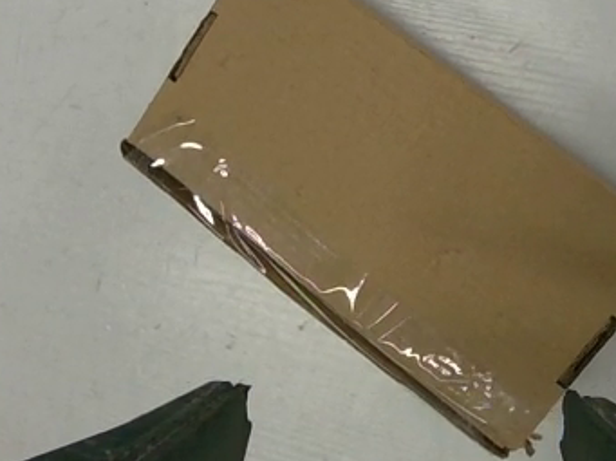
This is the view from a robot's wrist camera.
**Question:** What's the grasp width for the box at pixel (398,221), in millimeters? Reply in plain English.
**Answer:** A gripper closing on the box at pixel (398,221) needs an opening of about 99 mm.

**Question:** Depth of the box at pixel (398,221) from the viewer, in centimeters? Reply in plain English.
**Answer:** The z-distance from the camera to the box at pixel (398,221) is 24.3 cm.

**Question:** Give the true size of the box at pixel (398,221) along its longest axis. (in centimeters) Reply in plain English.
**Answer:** The real-world length of the box at pixel (398,221) comes to approximately 17.5 cm.

